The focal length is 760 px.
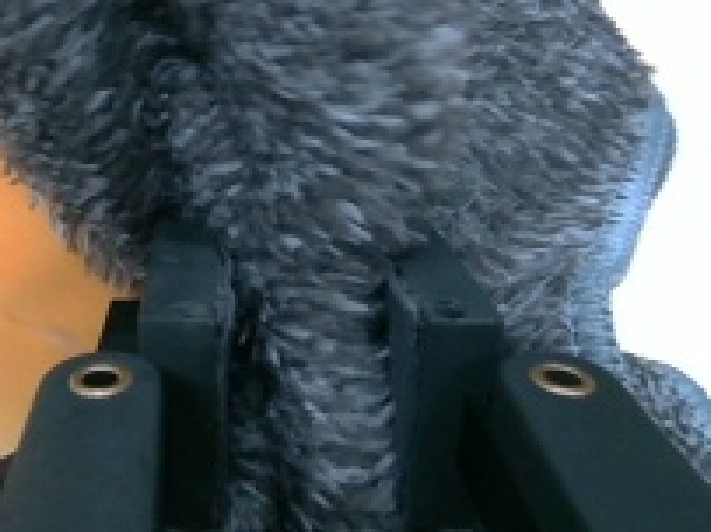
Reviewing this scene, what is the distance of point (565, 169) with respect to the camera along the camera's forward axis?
4.35 inches

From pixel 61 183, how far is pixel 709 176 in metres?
0.185

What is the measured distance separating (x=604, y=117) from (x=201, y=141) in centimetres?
5.7

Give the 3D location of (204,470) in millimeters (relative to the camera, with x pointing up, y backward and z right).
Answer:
(-21, -76, -15)

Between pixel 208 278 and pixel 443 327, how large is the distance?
0.080ft

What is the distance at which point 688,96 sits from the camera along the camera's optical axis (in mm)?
234

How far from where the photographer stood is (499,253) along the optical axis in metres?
0.108

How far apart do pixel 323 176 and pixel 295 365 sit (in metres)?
0.021

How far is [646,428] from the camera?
0.070 metres

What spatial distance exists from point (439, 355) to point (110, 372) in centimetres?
3.2

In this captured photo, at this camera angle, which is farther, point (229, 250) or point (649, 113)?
point (649, 113)

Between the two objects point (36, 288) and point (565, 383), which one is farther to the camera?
point (36, 288)

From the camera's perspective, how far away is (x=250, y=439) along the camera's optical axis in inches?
3.48

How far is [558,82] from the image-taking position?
0.108 metres

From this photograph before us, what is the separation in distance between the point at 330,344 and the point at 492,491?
0.072ft

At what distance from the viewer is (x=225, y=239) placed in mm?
89

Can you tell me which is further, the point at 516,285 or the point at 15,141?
the point at 516,285

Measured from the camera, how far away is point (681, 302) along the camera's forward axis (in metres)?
0.200

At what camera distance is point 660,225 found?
0.689ft

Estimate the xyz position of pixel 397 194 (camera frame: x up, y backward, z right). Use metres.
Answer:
(0.008, -0.087, 0.004)

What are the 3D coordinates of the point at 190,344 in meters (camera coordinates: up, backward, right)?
(-0.008, -0.073, -0.016)
